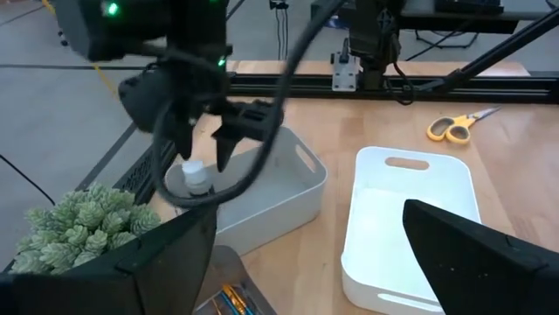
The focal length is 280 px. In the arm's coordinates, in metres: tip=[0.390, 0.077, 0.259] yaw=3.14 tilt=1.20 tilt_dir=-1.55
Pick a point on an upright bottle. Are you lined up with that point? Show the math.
Upright bottle: pixel (194, 171)
Spot straight below the gripper: below the picture
Gap right in the picture ≈ -0.134 m
Gap up in the picture ≈ 0.192 m
Picture right, in the arm's axes = (cos(yaw), sin(yaw)) = (cos(3.14), sin(3.14)) = (-1.000, 0.002)
Picture up, in the arm's axes = (-sin(yaw), cos(yaw)) = (-0.002, -1.000)
Move = gap right × picture right + gap up × picture up = -0.134 × (-1.000, 0.002) + 0.192 × (-0.002, -1.000) = (0.134, -0.192) m
Target = tip + move = (0.390, 0.077) + (0.134, -0.192) = (0.524, -0.115) m
Length of the move = √(0.134² + (-0.192)²) = 0.234 m
Lined up (within 0.02 m)? 0.234 ≥ 0.02, so no
